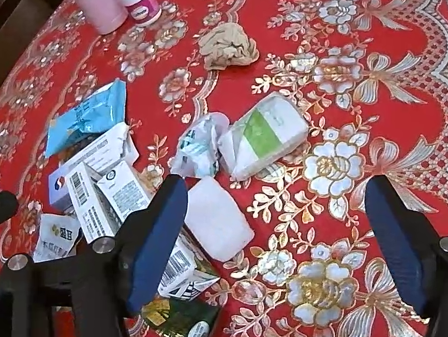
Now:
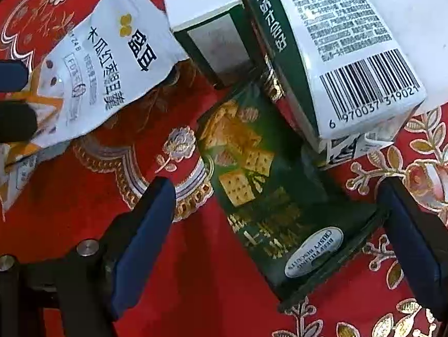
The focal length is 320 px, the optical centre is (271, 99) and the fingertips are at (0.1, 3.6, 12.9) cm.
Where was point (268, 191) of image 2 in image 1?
[171, 315]
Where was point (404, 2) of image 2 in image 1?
[200, 205]
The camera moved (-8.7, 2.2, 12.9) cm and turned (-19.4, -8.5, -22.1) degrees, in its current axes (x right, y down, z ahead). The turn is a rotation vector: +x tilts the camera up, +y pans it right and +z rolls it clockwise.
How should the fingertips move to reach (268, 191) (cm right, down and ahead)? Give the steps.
Same point in image 1: (171, 315)
Lens distortion: too large to triangulate
Estimated depth ≈ 10.6 cm
Right of the camera = (x - centre x) · depth / focal length = (268 - 271) · 10.6 / 320 = -0.1 cm
Down from the camera = (y - centre y) · depth / focal length = (191 - 99) · 10.6 / 320 = 3.0 cm
From the fingertips = (right, down, depth) - fingertips = (-0.1, 3.0, 10.6) - (0.1, 3.6, 12.9) = (-0.2, -0.6, -2.3) cm
Would closing now pinch that exact spot? maybe
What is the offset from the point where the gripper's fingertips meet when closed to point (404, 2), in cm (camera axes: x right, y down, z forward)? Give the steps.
Same point in image 1: (200, 205)
Lens distortion: too large to triangulate
Estimated depth ≈ 11.5 cm
Right of the camera ≈ 5.3 cm
Down from the camera ≈ -3.8 cm
From the fingertips = (right, down, depth) - fingertips = (5.3, -3.8, 11.5) - (0.1, 3.6, 12.9) = (5.2, -7.4, -1.4) cm
Would closing now pinch that exact spot? no
